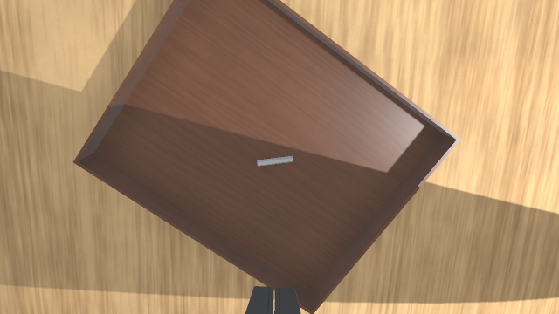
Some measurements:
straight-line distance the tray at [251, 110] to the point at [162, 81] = 9.5 cm
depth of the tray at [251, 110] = 42.5 cm
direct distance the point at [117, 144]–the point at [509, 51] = 41.8 cm
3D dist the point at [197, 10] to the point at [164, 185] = 18.7 cm
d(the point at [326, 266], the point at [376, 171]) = 12.5 cm
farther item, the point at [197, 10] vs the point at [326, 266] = the point at [326, 266]
